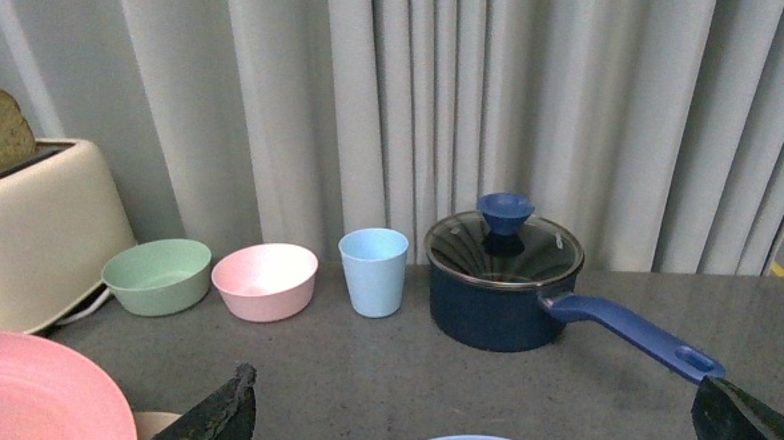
the pink plate at column 67, row 418 offset from gripper (L/R) (centimetres)	left: 28
forward reach from the jaw tips to the pink plate at column 67, row 418 (centimetres)	21
